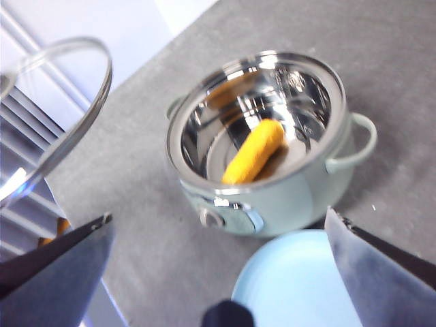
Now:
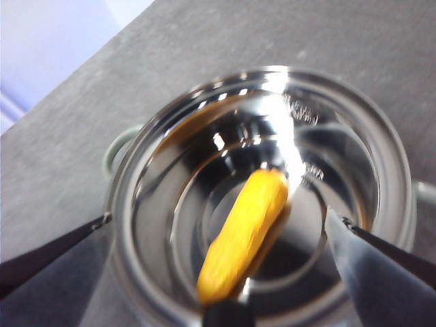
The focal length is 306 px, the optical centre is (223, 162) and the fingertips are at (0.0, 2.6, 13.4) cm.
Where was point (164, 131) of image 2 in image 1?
[204, 93]
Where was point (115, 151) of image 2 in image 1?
[171, 108]
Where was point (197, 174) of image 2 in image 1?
[225, 127]
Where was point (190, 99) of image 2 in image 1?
[221, 72]
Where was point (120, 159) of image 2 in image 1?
[174, 110]
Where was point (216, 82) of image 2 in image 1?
[237, 63]
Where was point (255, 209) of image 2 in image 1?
[259, 141]
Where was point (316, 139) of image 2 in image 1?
[303, 100]
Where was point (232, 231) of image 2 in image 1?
[244, 152]
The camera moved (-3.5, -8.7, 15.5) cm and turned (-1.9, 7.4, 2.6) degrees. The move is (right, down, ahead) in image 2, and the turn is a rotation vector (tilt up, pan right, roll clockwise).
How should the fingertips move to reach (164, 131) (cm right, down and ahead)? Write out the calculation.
Match in image 1: (204, 93)
Lens distortion: small
With the camera's turn undone = (204, 93) rotated by (1.9, -7.4, -2.6) degrees = (160, 83)
Shift in y = 83 − 131 = -48 px
Pixels from centre = 83 − 162 = -79 px
Depth = (focal length × move down − pixels from centre × move ahead) ÷ shift = (306 × (-8.7) − (-79) × 15.5) ÷ (-48) = (-2662.2 − (-1224.5)) ÷ (-48) = -1437.7 ÷ (-48) = 30.0 cm
Right of the camera = (x − centre x) × depth ÷ focal length = (164 − 223) × 30.0 ÷ 306 = -5.8 cm
Down from the camera = (y − centre y) × depth ÷ focal length = (131 − 162) × 30.0 ÷ 306 = -3.0 cm
Offset = (right, down, depth) − fingertips = (-5.8, -3.0, 30.0) − (0.0, 2.6, 13.4) = (-5.8, -5.6, 16.6) cm
Is that point where the fingertips would close? no
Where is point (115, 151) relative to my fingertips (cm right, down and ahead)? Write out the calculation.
Match in image 1: (171, 108)
Lens distortion: small
With the camera's turn undone = (171, 108) rotated by (1.9, -7.4, -2.6) degrees = (126, 99)
Shift in y = 99 − 151 = -52 px
Pixels from centre = 99 − 162 = -63 px
Depth = (focal length × move down − pixels from centre × move ahead) ÷ shift = (306 × (-8.7) − (-63) × 15.5) ÷ (-52) = (-2662.2 − (-976.5)) ÷ (-52) = -1685.7 ÷ (-52) = 32.4 cm
Right of the camera = (x − centre x) × depth ÷ focal length = (115 − 223) × 32.4 ÷ 306 = -11.4 cm
Down from the camera = (y − centre y) × depth ÷ focal length = (151 − 162) × 32.4 ÷ 306 = -1.2 cm
Offset = (right, down, depth) − fingertips = (-11.4, -1.2, 32.4) − (0.0, 2.6, 13.4) = (-11.4, -3.8, 19.0) cm
Is that point where the fingertips would close? no
